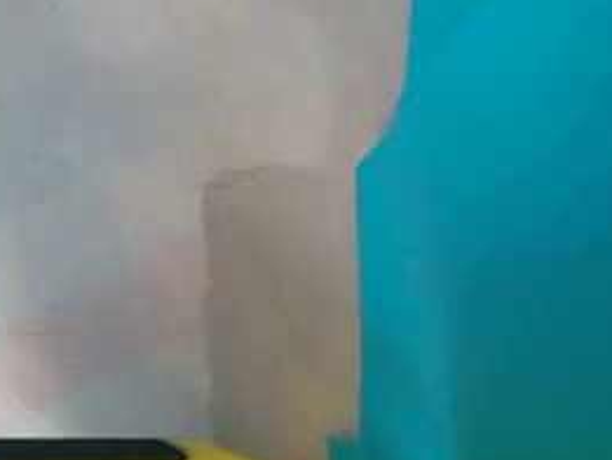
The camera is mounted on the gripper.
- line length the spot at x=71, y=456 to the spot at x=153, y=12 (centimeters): 6
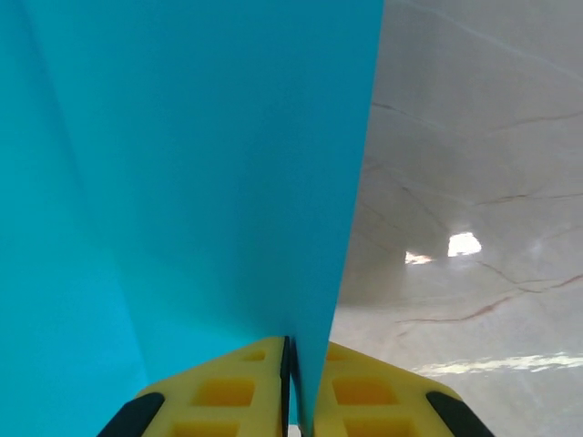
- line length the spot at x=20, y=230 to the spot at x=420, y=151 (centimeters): 12
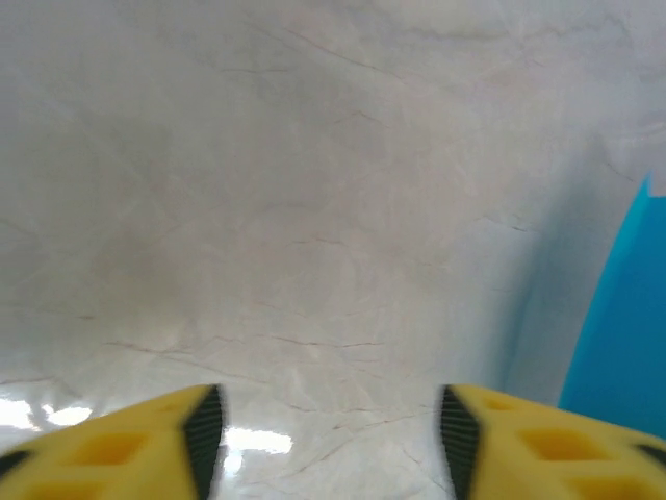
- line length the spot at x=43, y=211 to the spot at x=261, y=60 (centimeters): 7
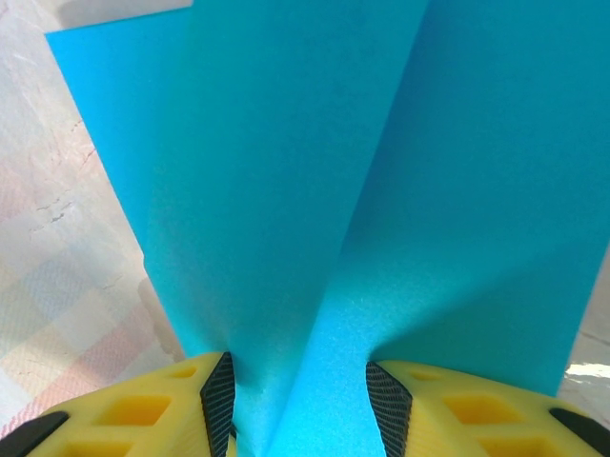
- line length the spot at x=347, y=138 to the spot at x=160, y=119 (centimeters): 4
